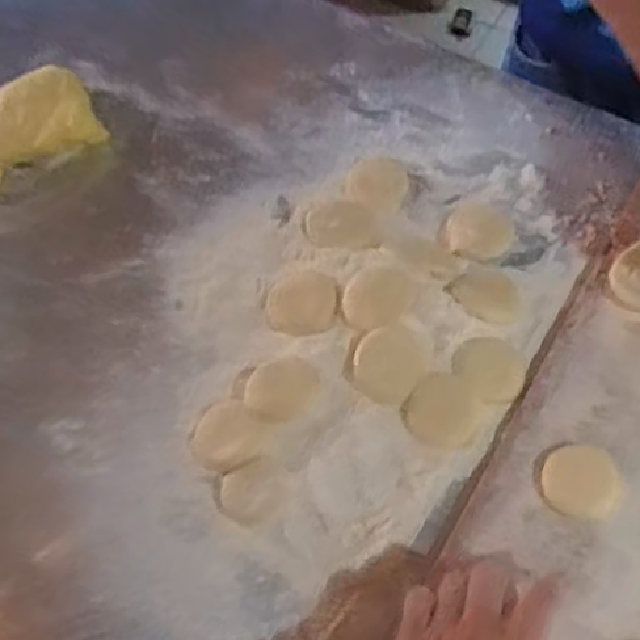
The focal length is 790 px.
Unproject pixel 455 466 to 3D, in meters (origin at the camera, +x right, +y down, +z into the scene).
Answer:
(0.095, 0.102, 0.534)

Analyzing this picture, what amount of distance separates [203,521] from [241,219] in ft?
0.849

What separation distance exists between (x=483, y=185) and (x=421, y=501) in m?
0.280

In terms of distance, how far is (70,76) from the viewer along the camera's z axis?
0.762 meters

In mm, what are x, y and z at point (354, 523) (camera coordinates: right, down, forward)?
(25, 138, 525)

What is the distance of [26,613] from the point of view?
536 millimetres

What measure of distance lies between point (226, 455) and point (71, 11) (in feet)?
1.723

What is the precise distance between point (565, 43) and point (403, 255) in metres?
0.273

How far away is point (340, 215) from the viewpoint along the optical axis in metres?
0.651

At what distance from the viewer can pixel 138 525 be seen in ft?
1.807

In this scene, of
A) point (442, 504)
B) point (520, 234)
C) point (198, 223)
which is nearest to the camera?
point (442, 504)

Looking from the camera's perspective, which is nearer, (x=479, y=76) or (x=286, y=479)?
(x=286, y=479)

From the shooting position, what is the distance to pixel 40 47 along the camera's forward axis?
83.7cm

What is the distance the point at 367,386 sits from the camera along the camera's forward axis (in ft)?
1.837

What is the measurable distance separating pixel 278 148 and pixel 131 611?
1.305 feet

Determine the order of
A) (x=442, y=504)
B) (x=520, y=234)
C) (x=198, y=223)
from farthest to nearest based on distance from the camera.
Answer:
(x=198, y=223) > (x=520, y=234) > (x=442, y=504)

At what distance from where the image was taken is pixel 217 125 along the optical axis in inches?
29.45

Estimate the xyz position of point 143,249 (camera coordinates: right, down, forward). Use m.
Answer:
(-0.136, -0.053, 0.692)

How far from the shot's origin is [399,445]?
544mm

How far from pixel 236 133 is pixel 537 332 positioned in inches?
12.82

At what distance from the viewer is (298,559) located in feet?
1.710
